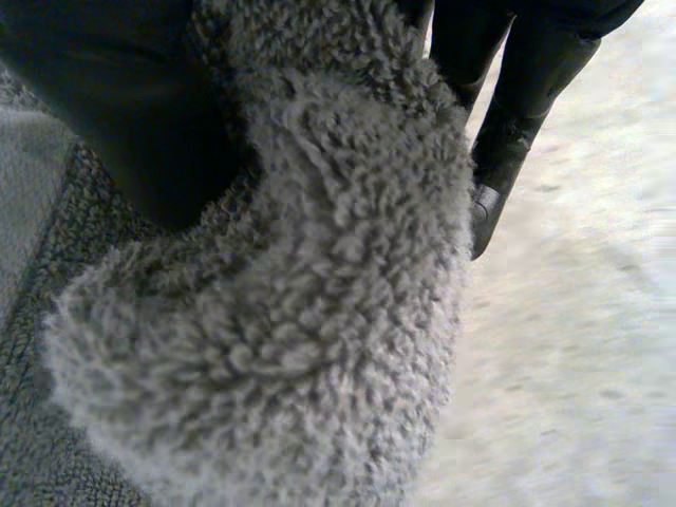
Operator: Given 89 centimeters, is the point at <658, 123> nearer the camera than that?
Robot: Yes
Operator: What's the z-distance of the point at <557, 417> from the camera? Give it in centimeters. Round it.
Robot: 43
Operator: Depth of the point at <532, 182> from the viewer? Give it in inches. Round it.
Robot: 21
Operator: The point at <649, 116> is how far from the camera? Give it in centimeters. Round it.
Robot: 55
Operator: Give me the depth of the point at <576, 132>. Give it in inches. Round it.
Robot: 22
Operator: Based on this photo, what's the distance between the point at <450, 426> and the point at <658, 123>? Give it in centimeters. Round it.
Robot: 48
